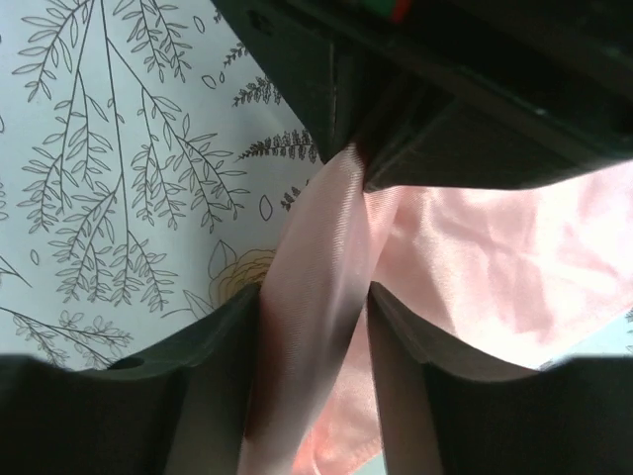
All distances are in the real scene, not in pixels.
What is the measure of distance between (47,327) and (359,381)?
12.8 cm

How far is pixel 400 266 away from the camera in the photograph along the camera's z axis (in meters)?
0.16

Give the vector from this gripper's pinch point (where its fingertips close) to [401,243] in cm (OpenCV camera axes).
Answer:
(3.4, -1.8, 0.3)

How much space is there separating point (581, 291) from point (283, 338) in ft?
0.46

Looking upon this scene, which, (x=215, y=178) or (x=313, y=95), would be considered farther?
(x=215, y=178)

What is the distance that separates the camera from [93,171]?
13.1cm

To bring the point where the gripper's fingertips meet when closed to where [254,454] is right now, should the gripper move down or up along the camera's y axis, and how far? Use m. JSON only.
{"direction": "down", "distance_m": 0.052}

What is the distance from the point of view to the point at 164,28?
120 mm

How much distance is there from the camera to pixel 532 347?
0.591 feet

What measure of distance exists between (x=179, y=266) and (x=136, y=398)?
103 mm

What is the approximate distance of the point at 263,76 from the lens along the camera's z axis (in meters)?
0.13

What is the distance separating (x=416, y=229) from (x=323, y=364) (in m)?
0.06

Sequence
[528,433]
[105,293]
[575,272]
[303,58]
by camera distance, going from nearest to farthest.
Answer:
[528,433], [303,58], [105,293], [575,272]

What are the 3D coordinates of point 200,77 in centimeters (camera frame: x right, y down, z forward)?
(-3.8, -5.4, 12.6)

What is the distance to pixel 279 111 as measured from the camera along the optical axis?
0.435 ft

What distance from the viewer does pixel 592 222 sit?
0.533 ft

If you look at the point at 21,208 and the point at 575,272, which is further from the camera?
the point at 575,272

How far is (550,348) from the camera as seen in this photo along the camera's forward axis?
0.596 feet

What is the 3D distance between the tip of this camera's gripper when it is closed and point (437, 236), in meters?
0.05

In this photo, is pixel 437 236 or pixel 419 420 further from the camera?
pixel 437 236

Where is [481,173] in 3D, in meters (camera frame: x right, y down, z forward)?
(0.028, -0.012, 0.066)

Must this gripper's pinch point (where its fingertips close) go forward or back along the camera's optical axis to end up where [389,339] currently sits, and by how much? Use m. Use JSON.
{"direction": "back", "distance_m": 0.047}

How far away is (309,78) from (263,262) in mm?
91

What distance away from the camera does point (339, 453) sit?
18.4 centimetres

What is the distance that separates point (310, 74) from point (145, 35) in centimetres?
8.2

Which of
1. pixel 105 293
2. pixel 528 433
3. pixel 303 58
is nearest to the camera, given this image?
pixel 528 433

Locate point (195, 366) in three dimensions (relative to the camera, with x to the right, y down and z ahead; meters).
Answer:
(-0.023, 0.023, 0.072)
